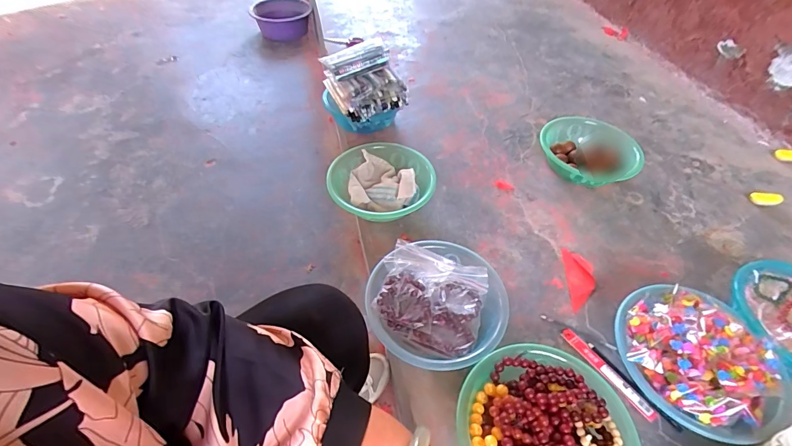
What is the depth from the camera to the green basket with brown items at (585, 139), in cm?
96.8
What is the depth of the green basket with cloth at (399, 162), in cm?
87.5
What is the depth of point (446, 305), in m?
0.646
